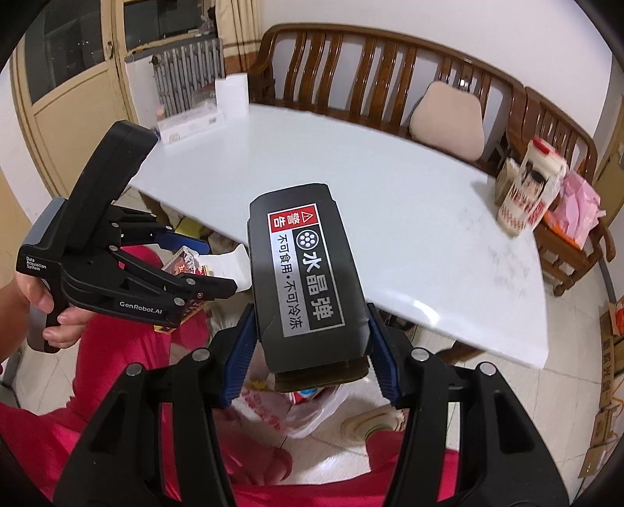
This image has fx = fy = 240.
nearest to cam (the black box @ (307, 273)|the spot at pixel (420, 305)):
The black box @ (307, 273).
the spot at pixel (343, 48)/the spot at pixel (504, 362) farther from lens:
The spot at pixel (343, 48).
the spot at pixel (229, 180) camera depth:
407 mm.
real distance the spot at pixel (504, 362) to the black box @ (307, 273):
1050 mm.
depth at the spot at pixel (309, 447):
525 mm.
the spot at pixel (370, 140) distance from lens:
534 mm.
